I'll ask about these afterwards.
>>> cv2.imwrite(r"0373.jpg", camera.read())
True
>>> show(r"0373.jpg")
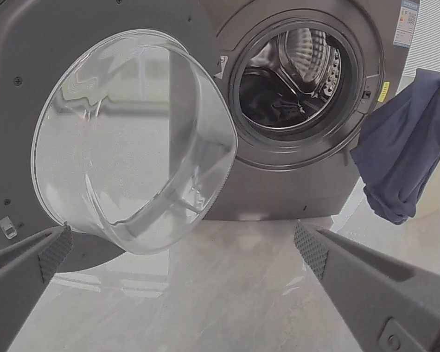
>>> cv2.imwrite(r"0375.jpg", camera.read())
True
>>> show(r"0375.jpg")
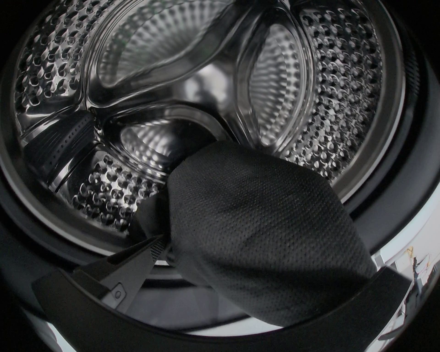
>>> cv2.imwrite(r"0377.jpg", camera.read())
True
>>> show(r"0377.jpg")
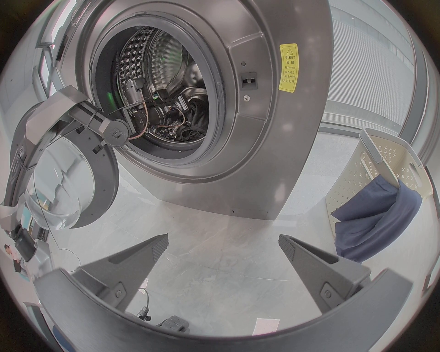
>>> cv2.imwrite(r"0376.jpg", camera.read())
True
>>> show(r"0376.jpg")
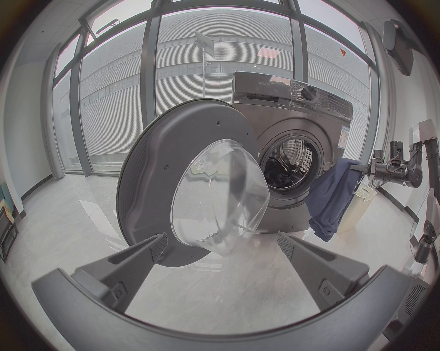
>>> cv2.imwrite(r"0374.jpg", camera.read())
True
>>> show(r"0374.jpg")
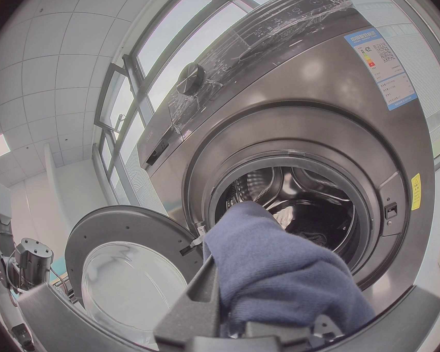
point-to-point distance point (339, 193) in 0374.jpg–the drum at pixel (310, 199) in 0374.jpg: 10.5 centimeters
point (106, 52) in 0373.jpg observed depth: 20.1 centimeters
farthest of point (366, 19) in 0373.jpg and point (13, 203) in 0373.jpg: point (366, 19) in 0373.jpg
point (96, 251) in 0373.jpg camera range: 33.9 centimeters
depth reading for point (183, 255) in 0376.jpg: 25.5 centimeters
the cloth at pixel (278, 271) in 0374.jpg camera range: 5.3 centimeters
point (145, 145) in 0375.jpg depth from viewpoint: 24.3 centimeters
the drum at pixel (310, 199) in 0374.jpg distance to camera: 41.5 centimeters
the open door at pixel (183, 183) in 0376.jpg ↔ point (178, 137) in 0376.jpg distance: 7.6 centimeters
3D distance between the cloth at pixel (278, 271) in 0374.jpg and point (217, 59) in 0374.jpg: 26.1 centimeters
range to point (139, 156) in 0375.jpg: 25.4 centimeters
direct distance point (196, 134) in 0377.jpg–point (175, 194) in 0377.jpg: 25.3 centimeters
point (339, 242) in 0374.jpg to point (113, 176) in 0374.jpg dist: 400.0 centimeters
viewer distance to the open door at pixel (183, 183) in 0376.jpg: 19.7 centimeters
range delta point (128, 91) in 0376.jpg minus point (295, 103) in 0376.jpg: 51.7 centimeters
